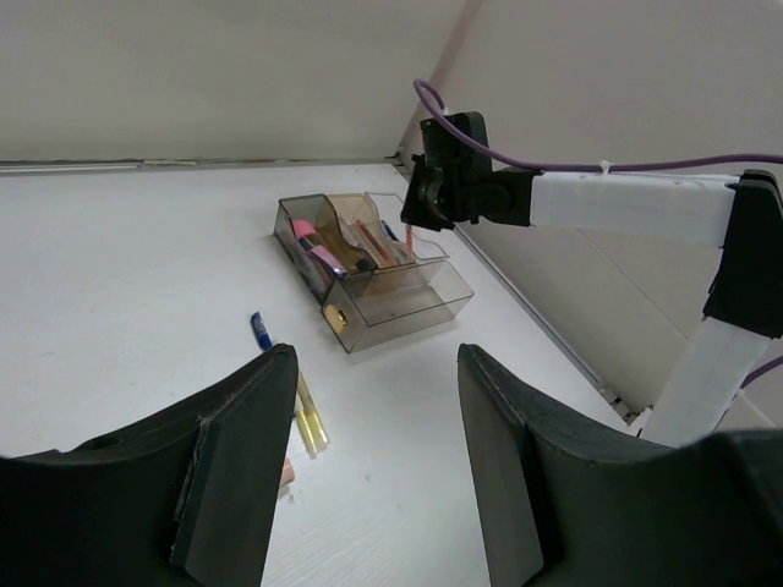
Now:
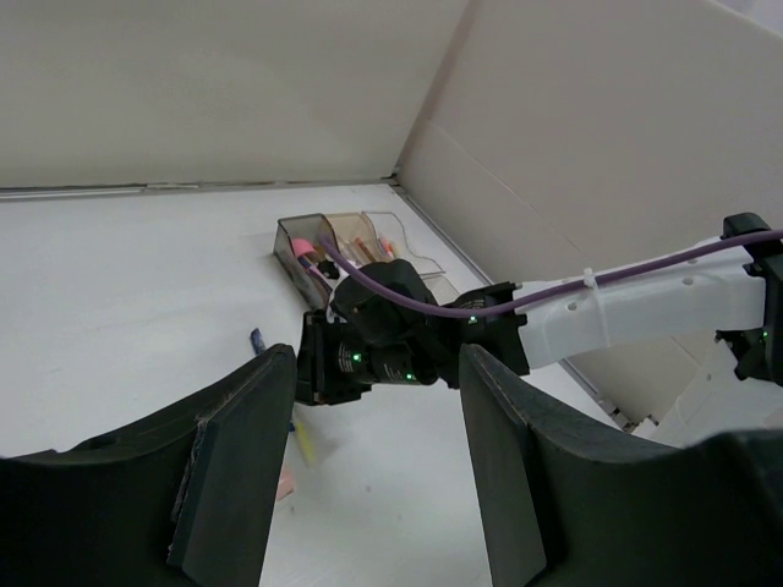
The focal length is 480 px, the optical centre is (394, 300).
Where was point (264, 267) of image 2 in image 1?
[264, 248]
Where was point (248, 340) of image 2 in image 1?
[249, 324]
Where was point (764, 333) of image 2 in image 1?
moved
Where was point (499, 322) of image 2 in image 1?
moved
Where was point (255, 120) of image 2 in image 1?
[255, 95]
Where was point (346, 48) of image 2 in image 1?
[352, 20]
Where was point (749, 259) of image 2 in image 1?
moved
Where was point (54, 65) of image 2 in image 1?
[44, 31]
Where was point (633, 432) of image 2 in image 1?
[633, 424]
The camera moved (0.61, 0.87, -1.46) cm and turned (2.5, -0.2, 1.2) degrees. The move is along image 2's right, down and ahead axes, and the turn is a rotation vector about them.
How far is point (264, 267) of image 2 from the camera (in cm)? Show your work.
In image 1: (264, 248)
Lens distortion: small
Without the rotation = (264, 248) rotated by (-2.5, 0.2, -1.2) degrees = (265, 272)
Disparity in y = 272 - 267 = 5 px, too small to triangulate
Estimated depth: about 71.3 cm
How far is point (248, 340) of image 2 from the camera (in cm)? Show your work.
In image 1: (249, 324)
Lens distortion: small
Without the rotation = (249, 324) rotated by (-2.5, 0.2, -1.2) degrees = (251, 348)
Disparity in y = 348 - 340 = 8 px, too small to triangulate
Estimated depth: about 60.6 cm
